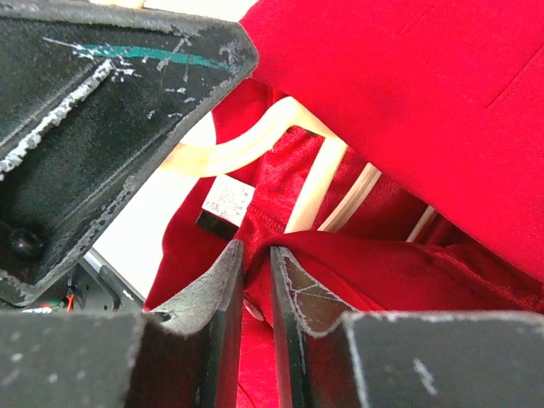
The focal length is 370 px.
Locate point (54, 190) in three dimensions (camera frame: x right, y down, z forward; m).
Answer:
(-0.050, -0.003, 0.083)

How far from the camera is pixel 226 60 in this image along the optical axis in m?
0.10

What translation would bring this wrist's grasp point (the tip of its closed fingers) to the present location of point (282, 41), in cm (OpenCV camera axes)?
(1.1, -8.5, 0.3)

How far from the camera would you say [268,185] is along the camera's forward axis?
0.842 feet

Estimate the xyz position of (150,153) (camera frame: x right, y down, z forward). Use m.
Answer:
(-0.031, -0.013, 0.092)

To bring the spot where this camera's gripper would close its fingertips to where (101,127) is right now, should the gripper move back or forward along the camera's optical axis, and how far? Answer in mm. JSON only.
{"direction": "back", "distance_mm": 66}

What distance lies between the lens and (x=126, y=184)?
9.0 cm

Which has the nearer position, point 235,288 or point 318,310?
point 318,310

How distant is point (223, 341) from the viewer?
7.5 centimetres

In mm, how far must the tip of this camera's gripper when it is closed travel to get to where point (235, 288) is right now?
41

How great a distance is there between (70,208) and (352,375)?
7.7 cm

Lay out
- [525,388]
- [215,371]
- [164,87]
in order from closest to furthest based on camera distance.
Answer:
[525,388], [215,371], [164,87]

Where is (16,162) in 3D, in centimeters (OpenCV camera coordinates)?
(-5.5, -0.9, 7.6)

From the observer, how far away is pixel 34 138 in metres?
0.08

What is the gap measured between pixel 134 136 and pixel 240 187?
176mm

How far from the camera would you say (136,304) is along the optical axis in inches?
14.76

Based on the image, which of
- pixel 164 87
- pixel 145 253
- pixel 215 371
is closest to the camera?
pixel 215 371

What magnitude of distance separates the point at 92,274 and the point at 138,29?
389 millimetres

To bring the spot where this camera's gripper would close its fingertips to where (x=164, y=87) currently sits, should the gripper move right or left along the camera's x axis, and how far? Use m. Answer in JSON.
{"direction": "left", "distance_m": 0.020}

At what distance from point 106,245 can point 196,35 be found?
37.5 cm

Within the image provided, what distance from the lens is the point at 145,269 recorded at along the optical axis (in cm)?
37.6

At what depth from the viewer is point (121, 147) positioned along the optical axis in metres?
0.09

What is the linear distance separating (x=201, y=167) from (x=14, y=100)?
0.193 ft

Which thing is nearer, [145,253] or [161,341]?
[161,341]

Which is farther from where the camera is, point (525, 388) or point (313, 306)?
point (313, 306)

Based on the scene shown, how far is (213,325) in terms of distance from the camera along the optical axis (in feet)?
0.23

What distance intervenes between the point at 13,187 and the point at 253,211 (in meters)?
0.19
